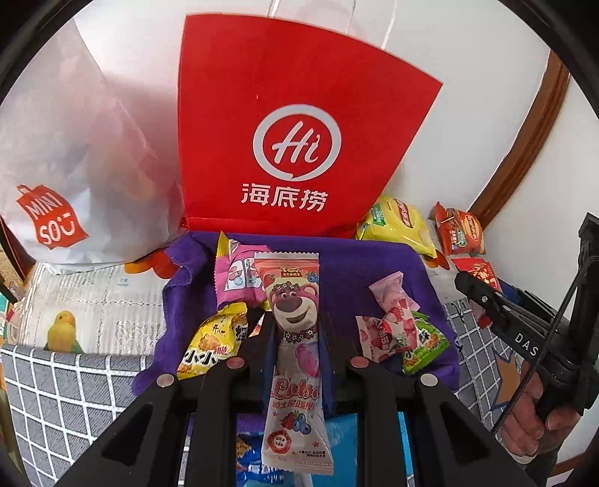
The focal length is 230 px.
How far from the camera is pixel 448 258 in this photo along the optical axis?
42.2 centimetres

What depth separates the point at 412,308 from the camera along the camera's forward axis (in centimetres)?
28.0

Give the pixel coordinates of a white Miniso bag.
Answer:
(75, 149)

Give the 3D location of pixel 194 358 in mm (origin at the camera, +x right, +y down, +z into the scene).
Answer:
(-84, 81, 165)

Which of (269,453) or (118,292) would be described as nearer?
(269,453)

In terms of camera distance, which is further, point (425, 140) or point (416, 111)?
point (425, 140)

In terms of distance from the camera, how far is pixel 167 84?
0.619 ft

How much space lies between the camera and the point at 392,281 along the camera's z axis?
0.938 feet

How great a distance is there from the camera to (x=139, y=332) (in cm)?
20.0

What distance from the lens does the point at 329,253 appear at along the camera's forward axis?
0.308 metres

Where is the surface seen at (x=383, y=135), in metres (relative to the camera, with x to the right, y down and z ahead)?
(0.087, -0.123, 0.191)

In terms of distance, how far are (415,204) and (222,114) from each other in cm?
45.0

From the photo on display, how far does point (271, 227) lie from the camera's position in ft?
0.912

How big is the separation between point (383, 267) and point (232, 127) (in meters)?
0.271

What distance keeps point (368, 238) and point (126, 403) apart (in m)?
0.377

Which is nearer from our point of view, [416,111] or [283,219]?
[416,111]

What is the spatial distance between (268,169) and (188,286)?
0.142 meters

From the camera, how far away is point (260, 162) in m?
0.207
